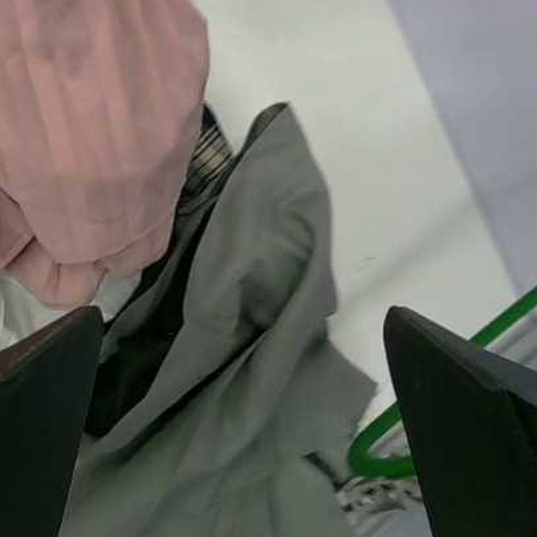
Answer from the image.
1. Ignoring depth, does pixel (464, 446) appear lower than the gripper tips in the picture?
yes
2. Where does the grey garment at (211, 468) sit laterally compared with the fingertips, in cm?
2.4 centimetres to the left
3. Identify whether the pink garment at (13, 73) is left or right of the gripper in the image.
left
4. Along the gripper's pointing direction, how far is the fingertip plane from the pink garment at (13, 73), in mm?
about 123 millimetres
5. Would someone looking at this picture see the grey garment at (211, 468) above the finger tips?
no
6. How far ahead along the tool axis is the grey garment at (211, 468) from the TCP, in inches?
about 1.6 inches
